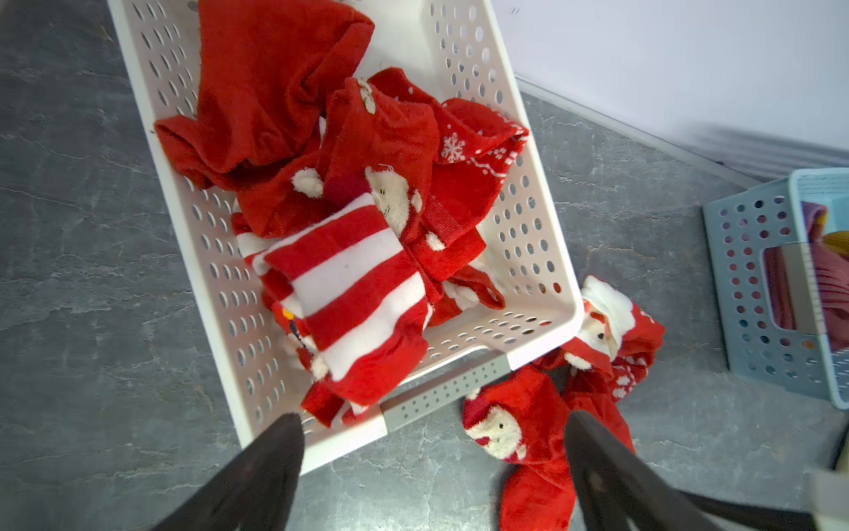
### Distance the end effector must still advance to draw even with the white basket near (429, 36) in mm?
262 millimeters

### Which way should you move, and how far in each direction, so you point directly at the white basket in mm?
right: 1 millimeter / up: 136 millimeters

